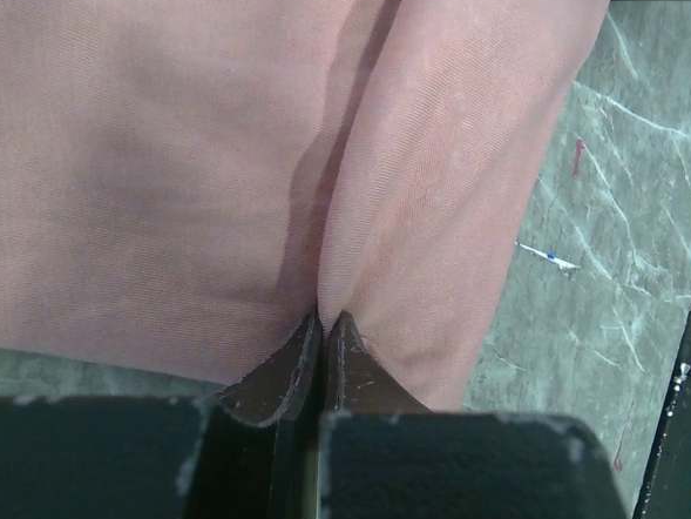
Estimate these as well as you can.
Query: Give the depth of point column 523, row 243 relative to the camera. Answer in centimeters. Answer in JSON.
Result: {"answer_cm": 19.7}
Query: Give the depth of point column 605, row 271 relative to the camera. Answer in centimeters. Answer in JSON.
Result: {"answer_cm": 22.6}
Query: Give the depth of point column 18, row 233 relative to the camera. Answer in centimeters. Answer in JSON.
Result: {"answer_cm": 11.2}
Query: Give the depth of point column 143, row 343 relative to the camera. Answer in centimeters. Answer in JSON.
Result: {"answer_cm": 12.9}
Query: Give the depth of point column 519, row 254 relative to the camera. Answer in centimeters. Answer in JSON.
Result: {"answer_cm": 19.7}
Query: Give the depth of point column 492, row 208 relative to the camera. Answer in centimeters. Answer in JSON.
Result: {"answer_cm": 16.6}
